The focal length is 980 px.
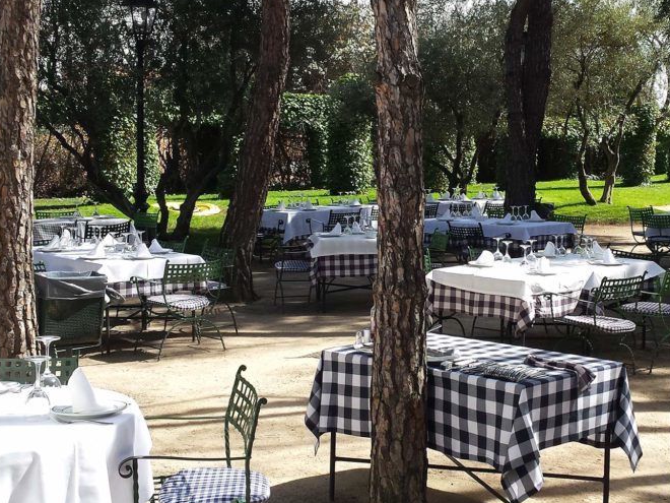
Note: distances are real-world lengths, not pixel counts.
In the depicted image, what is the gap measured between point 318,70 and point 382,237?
12.5 meters

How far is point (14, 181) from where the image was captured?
658 cm

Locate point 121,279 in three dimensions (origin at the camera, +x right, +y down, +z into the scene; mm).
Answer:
(-2138, 285, 9793)

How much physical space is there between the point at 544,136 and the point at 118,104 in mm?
19625

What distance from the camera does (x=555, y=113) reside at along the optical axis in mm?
23666

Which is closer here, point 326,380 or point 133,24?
point 326,380

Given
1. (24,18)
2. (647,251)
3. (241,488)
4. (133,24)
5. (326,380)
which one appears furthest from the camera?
(647,251)

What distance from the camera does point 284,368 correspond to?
861 cm

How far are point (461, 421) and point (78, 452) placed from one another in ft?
6.10

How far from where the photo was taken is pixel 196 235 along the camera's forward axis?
18156 mm

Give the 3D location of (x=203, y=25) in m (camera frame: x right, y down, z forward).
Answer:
(-2.08, -3.57, 15.54)

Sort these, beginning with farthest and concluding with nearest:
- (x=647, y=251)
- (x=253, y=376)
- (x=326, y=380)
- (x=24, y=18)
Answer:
(x=647, y=251) → (x=253, y=376) → (x=24, y=18) → (x=326, y=380)

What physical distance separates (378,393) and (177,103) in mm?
12211

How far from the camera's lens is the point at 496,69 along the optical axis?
20.6 metres

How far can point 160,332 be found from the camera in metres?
10.3

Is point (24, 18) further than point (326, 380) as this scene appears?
Yes

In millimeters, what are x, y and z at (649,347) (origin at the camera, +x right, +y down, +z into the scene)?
(3066, 931, 9553)

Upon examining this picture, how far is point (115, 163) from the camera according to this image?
21.3m

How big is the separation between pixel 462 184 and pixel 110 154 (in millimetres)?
7930

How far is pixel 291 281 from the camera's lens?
14169 millimetres

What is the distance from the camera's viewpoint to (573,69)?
76.1 ft

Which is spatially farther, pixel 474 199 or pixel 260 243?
pixel 474 199

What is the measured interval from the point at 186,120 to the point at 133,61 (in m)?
1.84
